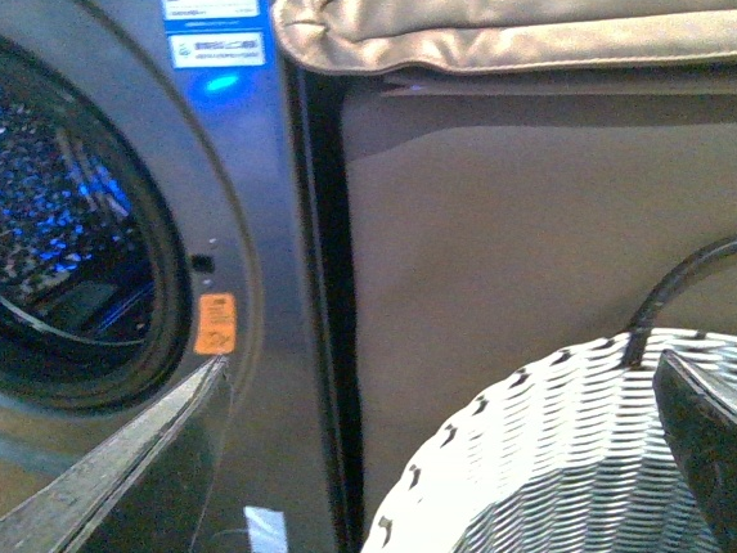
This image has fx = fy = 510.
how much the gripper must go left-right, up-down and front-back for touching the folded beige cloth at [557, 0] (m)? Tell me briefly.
Go 0.087 m right, 0.048 m up and 0.247 m forward.
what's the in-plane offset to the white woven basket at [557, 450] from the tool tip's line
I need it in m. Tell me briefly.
Correction is 0.117 m right and 0.252 m down.
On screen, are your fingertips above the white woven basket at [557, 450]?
Yes.
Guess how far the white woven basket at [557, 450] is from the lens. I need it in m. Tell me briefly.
Roughly 0.383 m from the viewpoint.
